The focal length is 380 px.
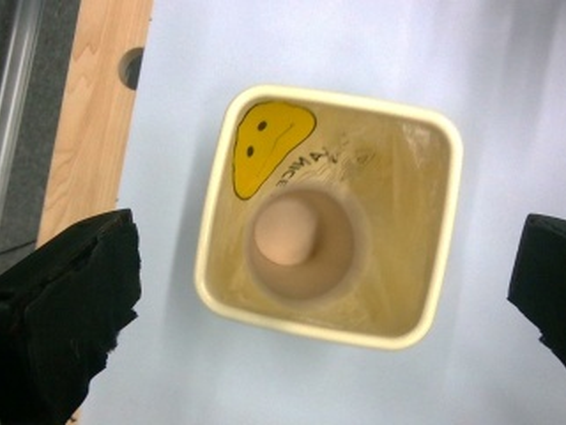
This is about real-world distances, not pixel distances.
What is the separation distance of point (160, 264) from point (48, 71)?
1.046m

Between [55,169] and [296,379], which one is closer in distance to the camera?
[296,379]

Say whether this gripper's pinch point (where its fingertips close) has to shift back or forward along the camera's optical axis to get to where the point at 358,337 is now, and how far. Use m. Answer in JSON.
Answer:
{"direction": "forward", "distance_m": 0.128}

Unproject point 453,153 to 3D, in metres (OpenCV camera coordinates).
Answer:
(0.109, -0.038, 0.242)

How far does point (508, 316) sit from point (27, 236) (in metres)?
1.228

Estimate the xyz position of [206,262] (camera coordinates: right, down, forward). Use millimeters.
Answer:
(-51, 33, 253)

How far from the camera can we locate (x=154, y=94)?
419mm

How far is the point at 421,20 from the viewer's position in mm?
395

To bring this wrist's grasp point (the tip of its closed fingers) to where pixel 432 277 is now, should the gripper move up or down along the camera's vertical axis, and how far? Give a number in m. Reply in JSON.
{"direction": "down", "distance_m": 0.034}

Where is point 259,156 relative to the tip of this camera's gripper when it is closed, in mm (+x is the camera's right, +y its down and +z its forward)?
(-30, -50, 185)

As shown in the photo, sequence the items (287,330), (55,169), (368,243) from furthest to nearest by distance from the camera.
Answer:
1. (55,169)
2. (368,243)
3. (287,330)

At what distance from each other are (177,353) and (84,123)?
285 mm

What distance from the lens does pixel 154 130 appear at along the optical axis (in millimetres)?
417

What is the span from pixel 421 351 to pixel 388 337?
0.167 meters

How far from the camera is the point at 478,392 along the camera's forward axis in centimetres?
37.1

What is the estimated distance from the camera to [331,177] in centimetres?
35.4

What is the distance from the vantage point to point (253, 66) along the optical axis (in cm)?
41.0

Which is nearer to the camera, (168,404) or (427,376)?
(427,376)

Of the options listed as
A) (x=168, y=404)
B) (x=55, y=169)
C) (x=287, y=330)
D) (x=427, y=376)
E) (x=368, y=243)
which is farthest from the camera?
(x=55, y=169)

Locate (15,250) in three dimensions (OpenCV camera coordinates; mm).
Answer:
(-786, 111, 1122)

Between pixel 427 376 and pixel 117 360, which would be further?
pixel 117 360

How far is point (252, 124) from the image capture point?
27.8 cm

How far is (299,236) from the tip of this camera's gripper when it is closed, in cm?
26.6

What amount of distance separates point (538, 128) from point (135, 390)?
49.7 cm

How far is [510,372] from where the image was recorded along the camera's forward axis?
36.9 centimetres

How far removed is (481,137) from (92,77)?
0.438 m

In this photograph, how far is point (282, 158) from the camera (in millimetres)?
322
